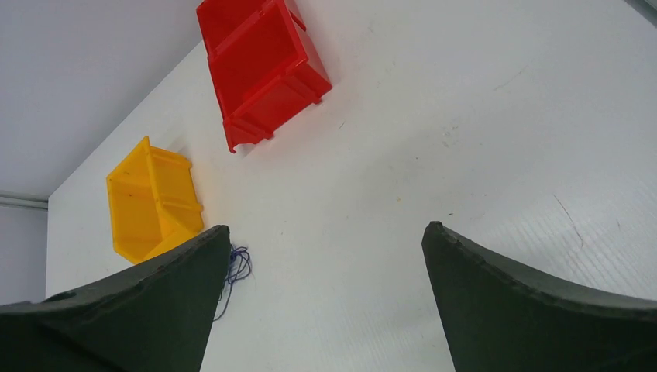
Pushing it toward the image centre, which direction does the glossy yellow plastic bin at x=158, y=190 go: right or left? Answer: right
Would shoving the glossy yellow plastic bin at x=158, y=190 leftward bring it closer to the middle of the picture? Answer: no
